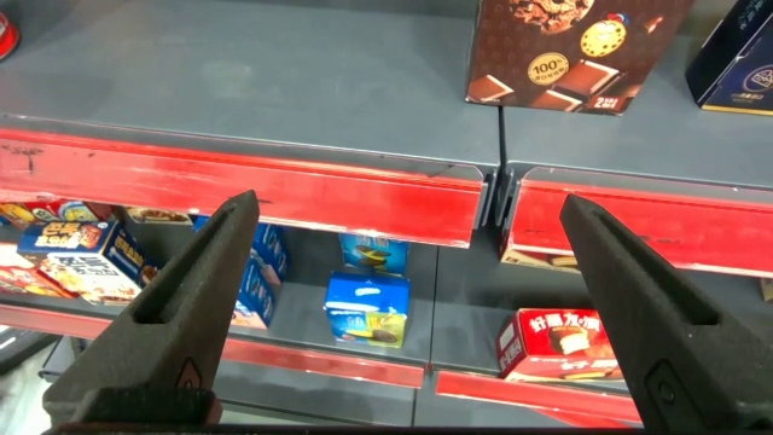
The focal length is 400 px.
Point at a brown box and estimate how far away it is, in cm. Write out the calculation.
Pixel: (568, 48)
Endpoints: (470, 57), (661, 57)
Size in the image = 661 - 470 = 191 px
Physical size: about 9.3 cm
Depth = focal length * physical size / size in the image = 400 * 9.3 / 191 = 19.5 cm
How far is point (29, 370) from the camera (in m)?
0.95
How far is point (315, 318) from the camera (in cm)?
57.7
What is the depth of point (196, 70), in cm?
25.5
